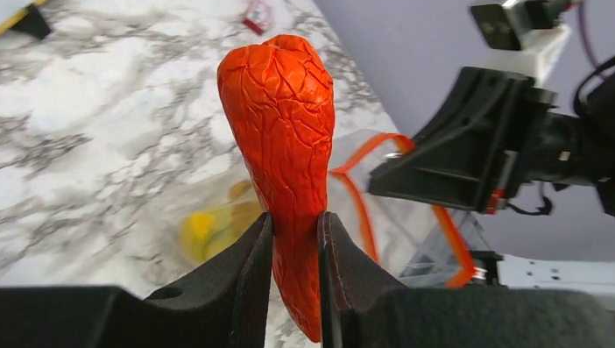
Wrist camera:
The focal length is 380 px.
Q1. Compute the depth of the surface at (599,286) in camera coordinates. (Unit: centimetres)
A1. 45.1 centimeters

Q2. What distance separates the surface at (364,40) from the camera? (Unit: centimetres)
A2. 80.7 centimeters

Q3. Please tell me the depth of the surface at (595,170) as seen from the camera. (Unit: centimetres)
A3. 29.7 centimeters

Q4. Guess how far the orange toy carrot near (286,146) is from the lens. (Unit: centimetres)
A4. 12.3 centimeters

